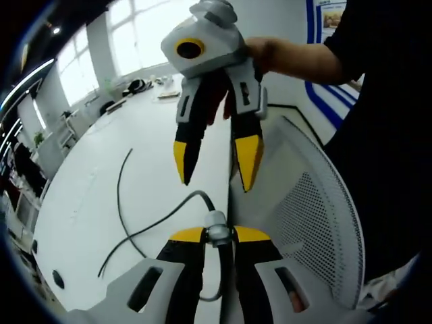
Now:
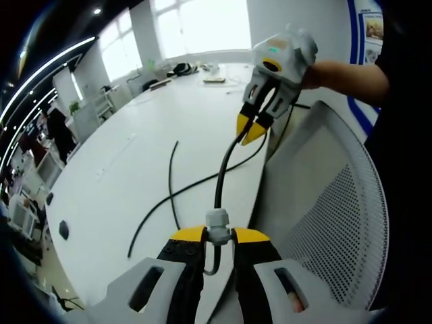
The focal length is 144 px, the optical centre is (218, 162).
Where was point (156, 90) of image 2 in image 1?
[113, 112]
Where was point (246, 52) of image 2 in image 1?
hidden
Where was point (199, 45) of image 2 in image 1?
[153, 58]
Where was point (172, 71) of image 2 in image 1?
[127, 89]
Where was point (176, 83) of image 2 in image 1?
[132, 102]
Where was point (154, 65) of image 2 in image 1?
[110, 84]
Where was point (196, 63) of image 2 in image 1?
[151, 77]
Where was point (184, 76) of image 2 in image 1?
[139, 94]
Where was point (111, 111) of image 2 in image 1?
[73, 139]
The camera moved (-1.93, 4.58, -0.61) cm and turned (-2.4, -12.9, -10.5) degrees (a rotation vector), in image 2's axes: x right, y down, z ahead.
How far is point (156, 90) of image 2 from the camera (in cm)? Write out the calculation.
Match in image 1: (113, 112)
Lens distortion: too large to triangulate
Estimated depth ≈ 109.5 cm
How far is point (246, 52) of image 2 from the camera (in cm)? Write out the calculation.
Match in image 1: hidden, so can't triangulate
Estimated depth ≈ 164.0 cm
